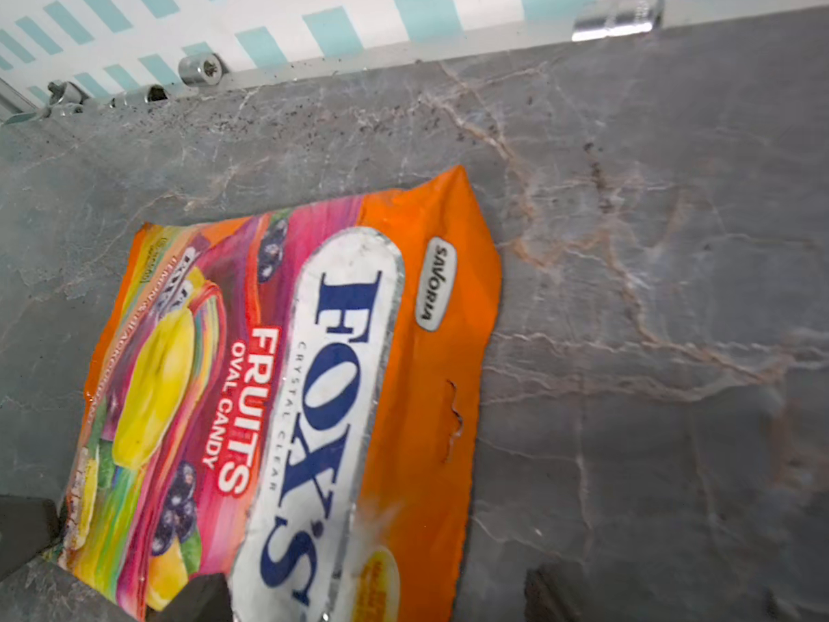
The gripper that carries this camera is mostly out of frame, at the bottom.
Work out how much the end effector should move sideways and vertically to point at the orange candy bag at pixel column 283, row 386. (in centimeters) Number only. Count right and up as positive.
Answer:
[-2.6, +2.4]
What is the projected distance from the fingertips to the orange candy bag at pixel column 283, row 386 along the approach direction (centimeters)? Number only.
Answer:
4.3
